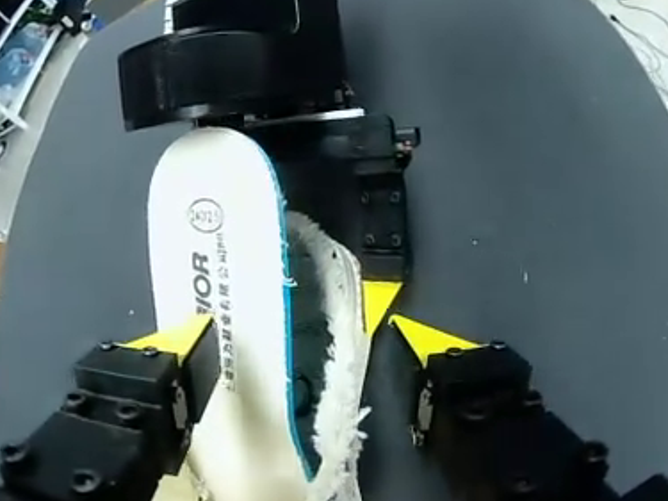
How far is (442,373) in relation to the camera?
0.280 ft

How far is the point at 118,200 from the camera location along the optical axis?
0.973 ft

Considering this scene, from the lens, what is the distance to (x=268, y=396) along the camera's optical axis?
0.129m

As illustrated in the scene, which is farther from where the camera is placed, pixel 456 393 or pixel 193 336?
pixel 193 336

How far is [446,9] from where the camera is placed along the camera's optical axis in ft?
0.838

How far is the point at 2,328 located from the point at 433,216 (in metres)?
0.469

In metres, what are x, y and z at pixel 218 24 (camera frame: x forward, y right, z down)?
(0.131, -0.048, -0.093)

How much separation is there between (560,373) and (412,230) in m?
0.120

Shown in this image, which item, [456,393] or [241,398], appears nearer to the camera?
[456,393]

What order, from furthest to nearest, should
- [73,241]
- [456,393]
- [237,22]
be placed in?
[73,241] > [237,22] > [456,393]

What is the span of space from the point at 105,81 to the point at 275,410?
45.5 cm

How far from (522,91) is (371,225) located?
153 mm

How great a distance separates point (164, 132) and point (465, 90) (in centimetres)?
25.7

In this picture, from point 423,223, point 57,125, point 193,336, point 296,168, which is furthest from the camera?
point 57,125

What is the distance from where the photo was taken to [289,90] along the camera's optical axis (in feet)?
0.392

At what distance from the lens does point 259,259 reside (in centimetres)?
11.9

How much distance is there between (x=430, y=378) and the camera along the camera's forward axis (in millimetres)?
88

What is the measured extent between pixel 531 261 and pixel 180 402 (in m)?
0.182

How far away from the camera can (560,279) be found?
0.181 meters

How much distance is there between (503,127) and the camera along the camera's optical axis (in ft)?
0.703

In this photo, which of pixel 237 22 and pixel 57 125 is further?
pixel 57 125

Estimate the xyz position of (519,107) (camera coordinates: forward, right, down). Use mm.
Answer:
(215, 125, -88)

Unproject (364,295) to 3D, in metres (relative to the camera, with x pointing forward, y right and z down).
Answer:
(0.175, 0.014, 0.021)
